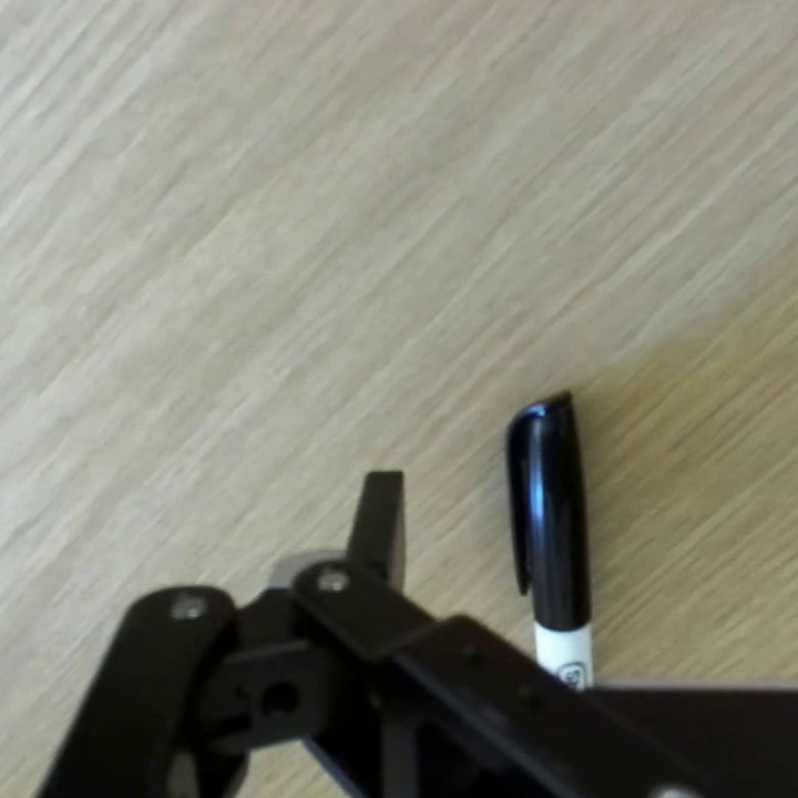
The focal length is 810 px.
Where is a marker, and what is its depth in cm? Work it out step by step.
Pixel: (545, 494)
Edges: (513, 545), (586, 539)
Span in pixels = √((586 − 513)² + (545 − 539)²) = 73 px
True span ≈ 1.7 cm
Distance from the camera = focal length × true span ÷ span in pixels = 810 × 1.7 ÷ 73 = 18.9 cm
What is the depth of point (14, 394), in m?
0.181
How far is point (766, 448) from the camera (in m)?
0.179
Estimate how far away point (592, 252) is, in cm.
17.0
